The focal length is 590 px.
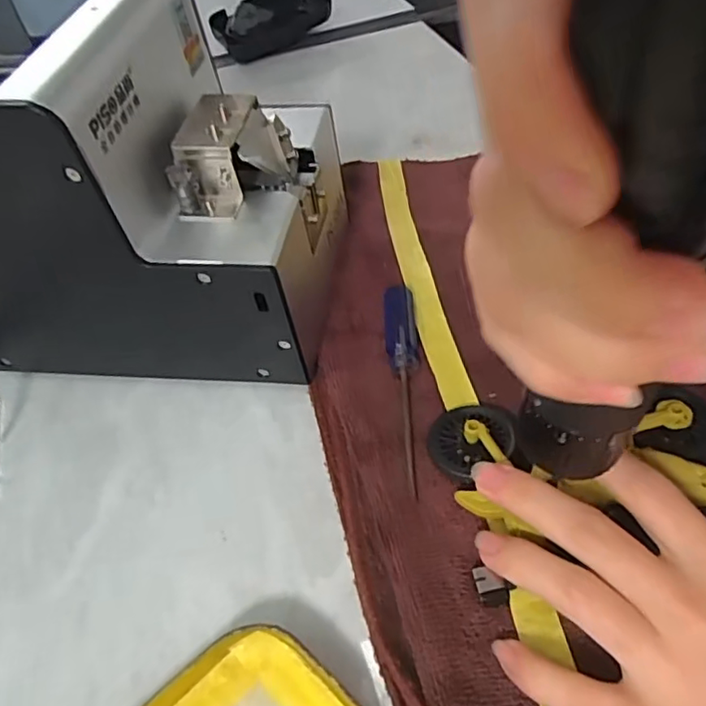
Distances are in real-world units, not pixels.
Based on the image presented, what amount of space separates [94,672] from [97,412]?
12.5 cm

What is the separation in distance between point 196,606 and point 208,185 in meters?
0.175

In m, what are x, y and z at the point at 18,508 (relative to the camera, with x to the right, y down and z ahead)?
(-0.146, 0.070, 0.272)

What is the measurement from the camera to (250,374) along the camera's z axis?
0.293 m

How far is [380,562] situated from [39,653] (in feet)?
0.435

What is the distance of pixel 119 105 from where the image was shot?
0.234 meters

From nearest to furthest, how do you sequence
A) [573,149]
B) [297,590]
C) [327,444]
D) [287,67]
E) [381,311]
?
1. [573,149]
2. [297,590]
3. [327,444]
4. [381,311]
5. [287,67]

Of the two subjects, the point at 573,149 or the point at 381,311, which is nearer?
the point at 573,149

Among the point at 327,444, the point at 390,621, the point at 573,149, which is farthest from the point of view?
the point at 327,444

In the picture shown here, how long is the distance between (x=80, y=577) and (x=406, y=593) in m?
0.134

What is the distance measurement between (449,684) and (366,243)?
0.241 meters

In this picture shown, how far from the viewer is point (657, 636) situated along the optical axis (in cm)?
16.9

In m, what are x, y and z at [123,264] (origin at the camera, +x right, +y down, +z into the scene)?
(-0.091, -0.034, 0.250)

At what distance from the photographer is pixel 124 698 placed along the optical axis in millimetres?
216

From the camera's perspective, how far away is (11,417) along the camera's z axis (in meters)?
0.313

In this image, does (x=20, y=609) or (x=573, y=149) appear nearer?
(x=573, y=149)

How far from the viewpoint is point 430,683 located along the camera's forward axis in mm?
185

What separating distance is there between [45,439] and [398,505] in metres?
0.179

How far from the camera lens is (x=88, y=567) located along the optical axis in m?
0.248

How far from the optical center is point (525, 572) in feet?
0.631

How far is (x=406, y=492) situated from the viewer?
0.793ft

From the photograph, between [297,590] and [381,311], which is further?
[381,311]

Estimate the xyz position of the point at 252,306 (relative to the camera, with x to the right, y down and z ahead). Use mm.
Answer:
(-41, -18, 255)
